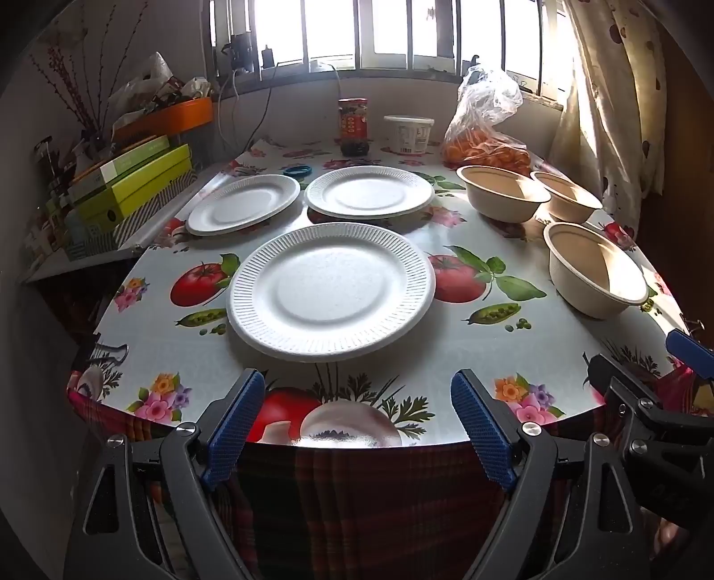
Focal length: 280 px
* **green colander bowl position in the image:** no green colander bowl visible
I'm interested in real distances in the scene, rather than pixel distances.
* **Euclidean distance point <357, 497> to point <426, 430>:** 6 centimeters
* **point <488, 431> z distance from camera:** 7 centimeters
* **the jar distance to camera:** 51 centimeters
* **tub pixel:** <408, 134>
